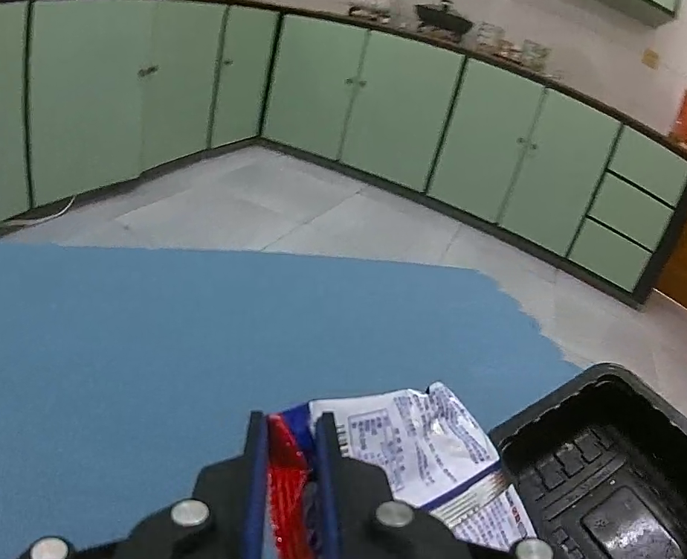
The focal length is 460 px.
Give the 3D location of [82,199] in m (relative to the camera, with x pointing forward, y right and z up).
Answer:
(1.501, -0.968, 0.322)

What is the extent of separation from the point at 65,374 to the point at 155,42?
1590 millimetres

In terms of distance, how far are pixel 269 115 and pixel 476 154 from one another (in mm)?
1086

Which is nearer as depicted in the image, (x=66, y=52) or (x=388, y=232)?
(x=66, y=52)

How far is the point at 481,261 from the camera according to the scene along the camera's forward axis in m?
1.822

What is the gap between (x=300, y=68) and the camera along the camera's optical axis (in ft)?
6.999

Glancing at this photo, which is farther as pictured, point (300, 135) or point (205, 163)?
point (300, 135)

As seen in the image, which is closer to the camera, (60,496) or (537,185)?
(60,496)

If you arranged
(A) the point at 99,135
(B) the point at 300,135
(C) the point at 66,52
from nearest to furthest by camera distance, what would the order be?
(C) the point at 66,52 < (A) the point at 99,135 < (B) the point at 300,135

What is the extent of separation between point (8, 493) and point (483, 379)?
318 millimetres

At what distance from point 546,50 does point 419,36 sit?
583mm

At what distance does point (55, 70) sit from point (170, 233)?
674mm

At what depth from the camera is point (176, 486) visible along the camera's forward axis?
0.645 ft

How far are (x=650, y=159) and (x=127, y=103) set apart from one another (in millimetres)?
2115

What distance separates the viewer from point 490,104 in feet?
6.076

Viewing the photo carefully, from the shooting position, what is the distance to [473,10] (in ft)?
7.016

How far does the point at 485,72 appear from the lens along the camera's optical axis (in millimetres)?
1802

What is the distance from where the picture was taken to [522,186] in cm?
194.3

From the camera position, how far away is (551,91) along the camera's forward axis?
1.715 metres

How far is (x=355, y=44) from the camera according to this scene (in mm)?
1976

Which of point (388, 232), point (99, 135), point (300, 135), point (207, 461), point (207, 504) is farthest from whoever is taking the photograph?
point (300, 135)

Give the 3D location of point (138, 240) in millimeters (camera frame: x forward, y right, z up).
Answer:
(1343, -642, 131)

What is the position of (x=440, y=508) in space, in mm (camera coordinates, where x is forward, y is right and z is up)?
(136, 34, -75)
